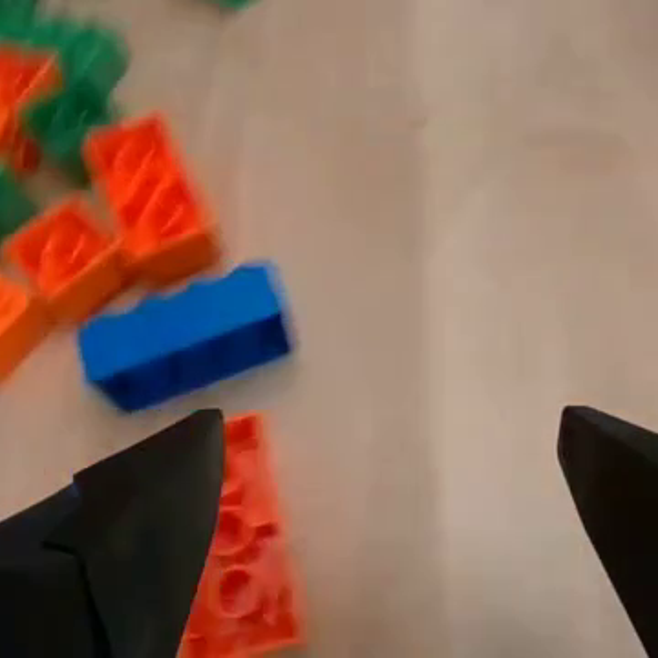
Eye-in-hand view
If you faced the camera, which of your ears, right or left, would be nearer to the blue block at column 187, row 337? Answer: right
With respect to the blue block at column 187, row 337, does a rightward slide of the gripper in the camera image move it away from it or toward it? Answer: away from it
